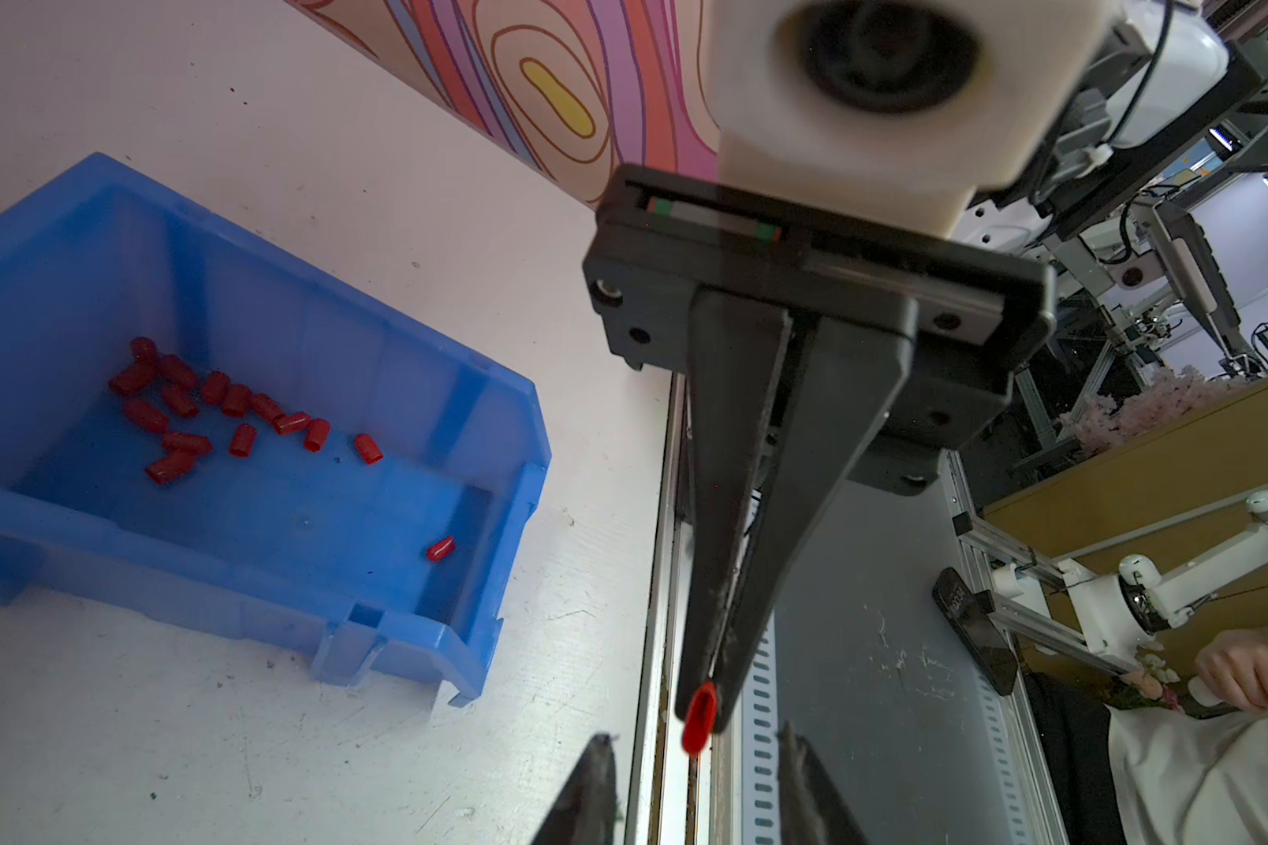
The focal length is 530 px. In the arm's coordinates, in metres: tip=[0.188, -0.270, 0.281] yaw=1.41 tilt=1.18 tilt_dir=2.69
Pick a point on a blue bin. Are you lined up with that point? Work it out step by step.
Blue bin: at (264, 523)
Going straight down, the gripper lands at: (395, 833)
Error right in the picture ≈ -0.110 m
Error up in the picture ≈ 0.134 m
Picture right, in the arm's axes = (cos(yaw), sin(yaw)) = (cos(1.41), sin(1.41)) = (0.160, 0.987)
Picture up, in the arm's axes = (-sin(yaw), cos(yaw)) = (-0.987, 0.160)
Move = error right · picture right + error up · picture up = -0.110 · (0.160, 0.987) + 0.134 · (-0.987, 0.160) = (-0.150, -0.087) m
New position = tip + move = (0.188, -0.270) + (-0.150, -0.087) = (0.038, -0.357) m
Length of the move = √((-0.150)² + (-0.087)²) = 0.173 m
Lined up (within 0.02 m)? 0.173 ≥ 0.02, so no
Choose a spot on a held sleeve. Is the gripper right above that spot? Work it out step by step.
Held sleeve: at (699, 724)
Going straight down, the gripper lands at: (395, 833)
Error right in the picture ≈ 0.004 m
Error up in the picture ≈ 0.008 m
Picture right, in the arm's axes = (cos(yaw), sin(yaw)) = (cos(1.41), sin(1.41)) = (0.160, 0.987)
Picture up, in the arm's axes = (-sin(yaw), cos(yaw)) = (-0.987, 0.160)
Move = error right · picture right + error up · picture up = 0.004 · (0.160, 0.987) + 0.008 · (-0.987, 0.160) = (-0.007, 0.005) m
New position = tip + move = (0.188, -0.270) + (-0.007, 0.005) = (0.181, -0.265) m
Length of the move = √((-0.007)² + 0.005²) = 0.009 m
Lined up (within 0.02 m)? 0.009 < 0.02, so yes
